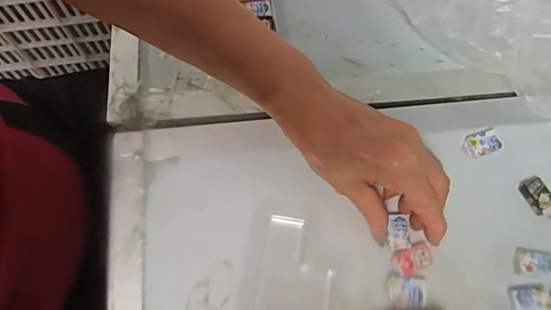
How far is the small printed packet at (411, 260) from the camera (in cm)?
33.5
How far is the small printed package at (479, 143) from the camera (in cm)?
36.3
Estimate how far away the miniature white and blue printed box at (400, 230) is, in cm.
34.1
